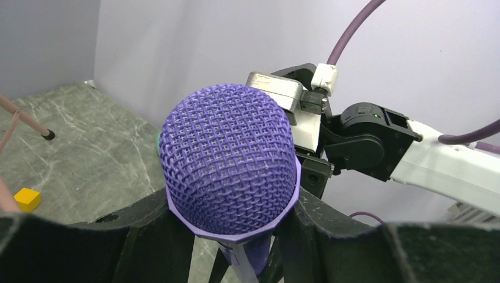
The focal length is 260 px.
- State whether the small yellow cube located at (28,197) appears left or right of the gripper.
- left
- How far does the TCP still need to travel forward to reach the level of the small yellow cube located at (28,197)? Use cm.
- 9.9 cm
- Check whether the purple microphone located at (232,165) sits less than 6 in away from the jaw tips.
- yes
